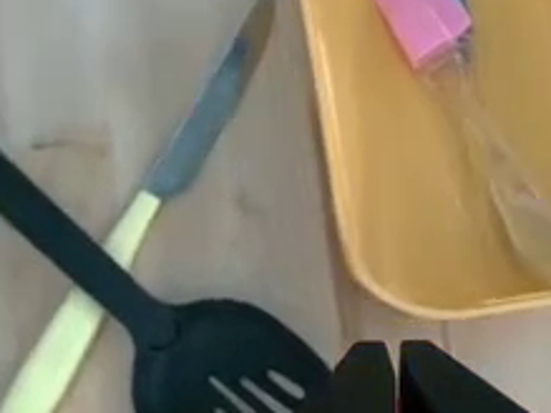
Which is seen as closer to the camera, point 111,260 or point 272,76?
point 111,260

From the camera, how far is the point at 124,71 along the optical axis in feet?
1.21

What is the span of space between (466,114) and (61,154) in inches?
7.05

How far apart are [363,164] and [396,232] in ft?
0.11

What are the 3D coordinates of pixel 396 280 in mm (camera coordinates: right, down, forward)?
(52, 32, 350)

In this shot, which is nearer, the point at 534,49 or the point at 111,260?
the point at 111,260

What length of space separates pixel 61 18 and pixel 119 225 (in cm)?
9.9

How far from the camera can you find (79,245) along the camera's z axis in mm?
332

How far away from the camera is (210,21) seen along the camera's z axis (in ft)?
1.24

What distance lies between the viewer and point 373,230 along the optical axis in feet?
1.16

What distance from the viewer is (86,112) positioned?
364 mm

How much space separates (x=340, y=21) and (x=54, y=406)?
0.21 metres

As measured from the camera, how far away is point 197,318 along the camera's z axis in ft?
1.10

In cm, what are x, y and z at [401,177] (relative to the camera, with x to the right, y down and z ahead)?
(5.6, -1.3, 36.1)

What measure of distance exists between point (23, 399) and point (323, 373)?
0.12 meters

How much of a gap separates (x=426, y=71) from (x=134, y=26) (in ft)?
0.43

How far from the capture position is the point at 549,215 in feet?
1.18

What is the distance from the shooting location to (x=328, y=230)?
358 mm

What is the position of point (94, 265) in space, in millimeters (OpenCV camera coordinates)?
(-71, 24, 331)

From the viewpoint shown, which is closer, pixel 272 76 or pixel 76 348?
pixel 76 348

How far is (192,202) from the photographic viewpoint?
35.7 centimetres
